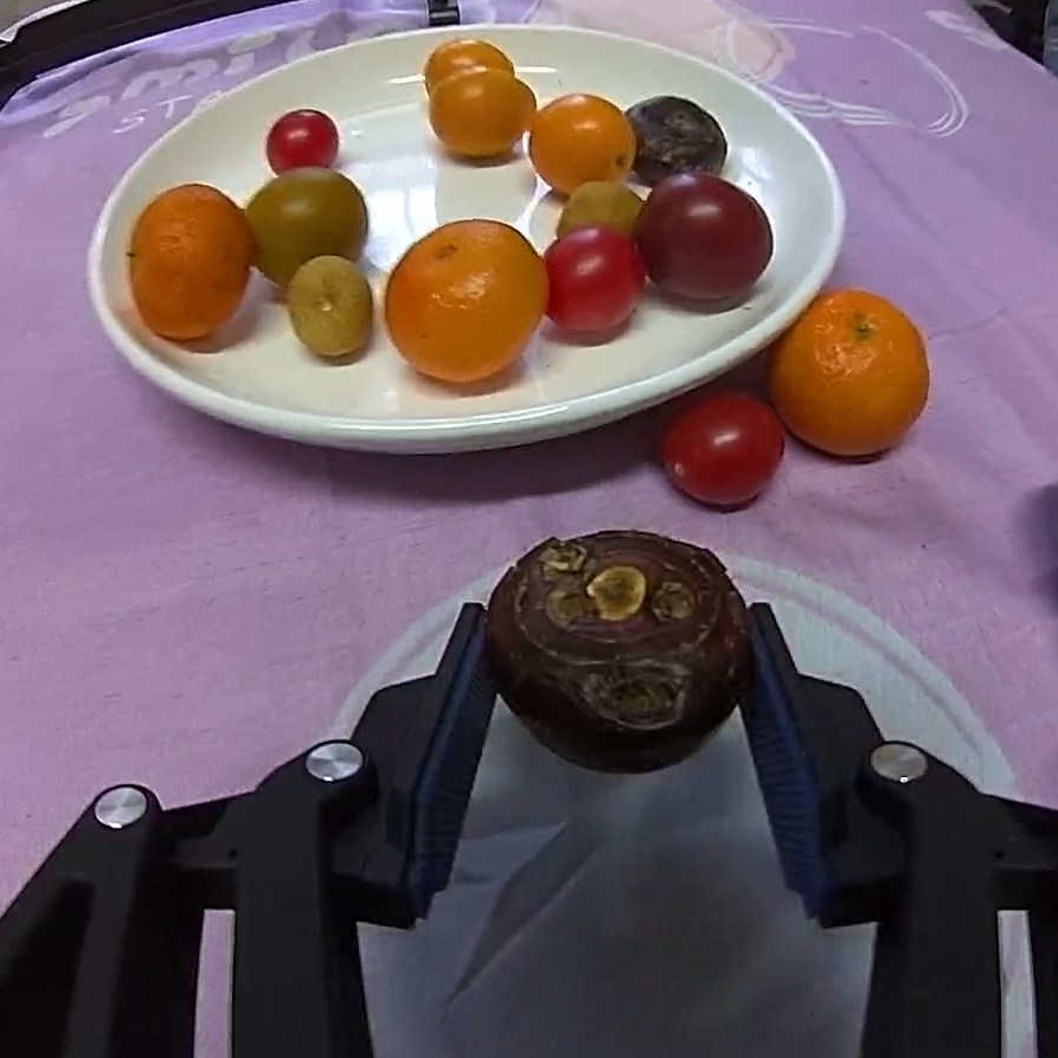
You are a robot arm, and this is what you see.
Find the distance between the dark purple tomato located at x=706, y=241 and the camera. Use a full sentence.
The depth of the dark purple tomato located at x=706, y=241 is 19.6 cm.

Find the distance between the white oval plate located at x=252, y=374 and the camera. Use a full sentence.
The depth of the white oval plate located at x=252, y=374 is 18.7 cm.

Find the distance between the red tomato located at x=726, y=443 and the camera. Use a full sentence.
The depth of the red tomato located at x=726, y=443 is 17.1 cm.

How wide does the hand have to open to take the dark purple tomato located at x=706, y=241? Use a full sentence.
Side to side, the width of the dark purple tomato located at x=706, y=241 is about 3.8 cm.

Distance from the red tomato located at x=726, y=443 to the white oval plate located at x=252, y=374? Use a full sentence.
The estimated distance from the red tomato located at x=726, y=443 to the white oval plate located at x=252, y=374 is 13.1 cm.

